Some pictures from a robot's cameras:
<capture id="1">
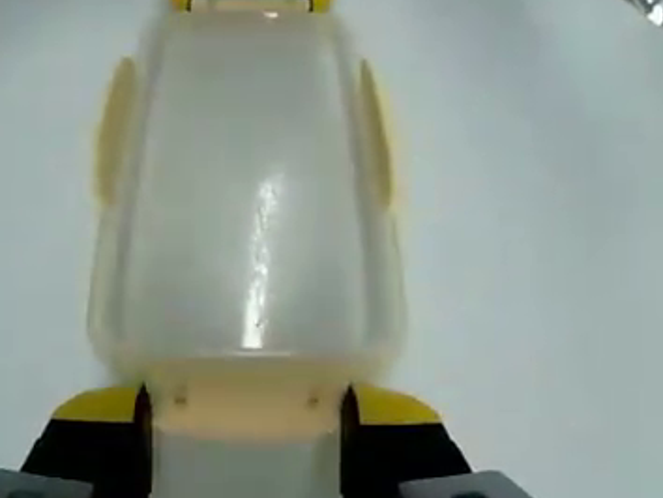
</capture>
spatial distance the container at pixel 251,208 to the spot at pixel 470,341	10.0 cm
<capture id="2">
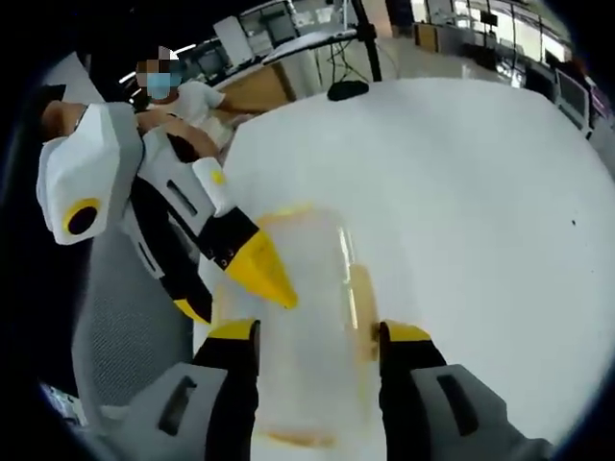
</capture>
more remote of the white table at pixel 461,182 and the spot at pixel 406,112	The spot at pixel 406,112
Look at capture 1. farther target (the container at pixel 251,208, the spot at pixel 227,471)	The container at pixel 251,208
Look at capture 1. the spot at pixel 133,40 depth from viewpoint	16.7 cm
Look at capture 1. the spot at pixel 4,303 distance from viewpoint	11.5 cm
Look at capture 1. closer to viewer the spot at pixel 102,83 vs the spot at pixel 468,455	The spot at pixel 468,455
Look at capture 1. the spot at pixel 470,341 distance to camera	14.9 cm
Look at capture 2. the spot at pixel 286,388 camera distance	15.8 cm
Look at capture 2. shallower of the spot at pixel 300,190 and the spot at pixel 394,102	The spot at pixel 300,190
